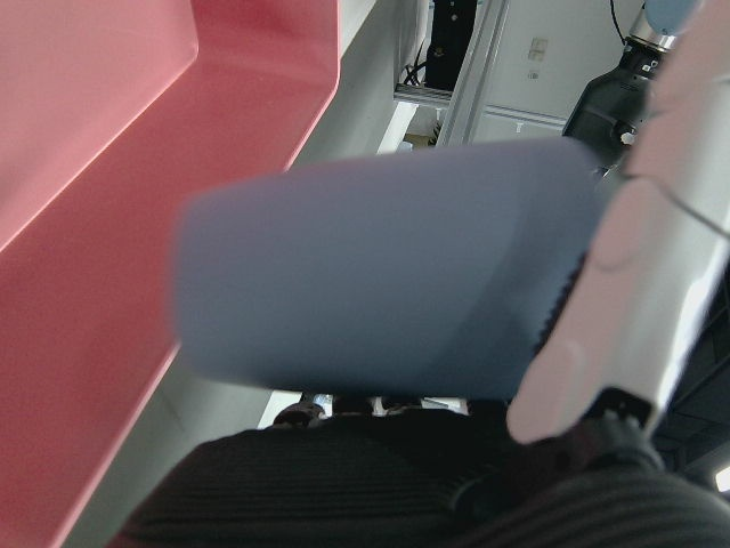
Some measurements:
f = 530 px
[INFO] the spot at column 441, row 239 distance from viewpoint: 11.1 centimetres
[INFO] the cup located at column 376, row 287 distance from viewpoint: 11.5 centimetres
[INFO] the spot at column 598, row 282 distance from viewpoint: 8.4 centimetres
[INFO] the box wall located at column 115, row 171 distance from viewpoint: 29.2 centimetres
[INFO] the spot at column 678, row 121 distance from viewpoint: 8.0 centimetres
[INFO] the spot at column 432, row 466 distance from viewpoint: 9.3 centimetres
